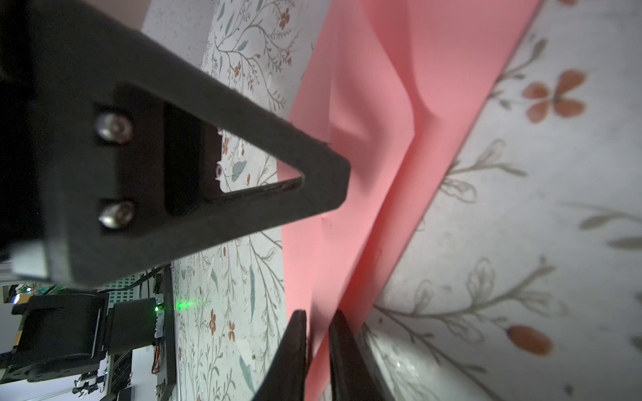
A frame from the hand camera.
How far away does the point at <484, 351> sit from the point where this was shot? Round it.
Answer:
6cm.
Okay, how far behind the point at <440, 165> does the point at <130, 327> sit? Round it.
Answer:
23cm.
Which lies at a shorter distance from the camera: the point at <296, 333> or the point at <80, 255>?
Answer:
The point at <80, 255>.
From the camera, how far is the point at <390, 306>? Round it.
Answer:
8cm.
